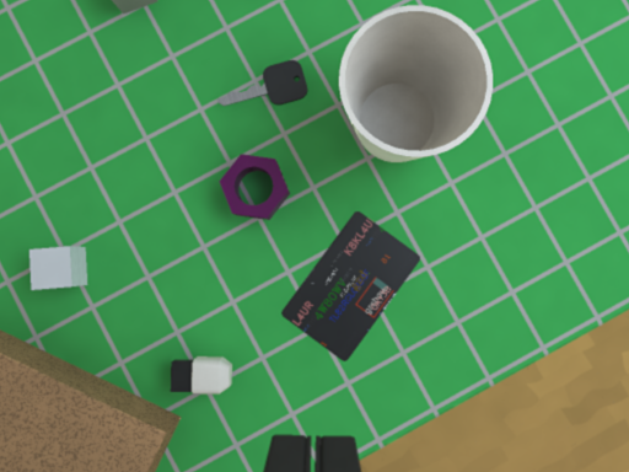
<question>Report the depth value at the point at <624, 273>. (in cm) Return JSON.</question>
<answer>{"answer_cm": 41.3}</answer>
<question>depth from camera for the point at <612, 220>
(in cm) Return JSON.</question>
<answer>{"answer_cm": 41.4}</answer>
<question>How far from the card at <350, 285> is the plug at <200, 375>, in cm? Return JSON.</question>
<answer>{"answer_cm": 11.1}</answer>
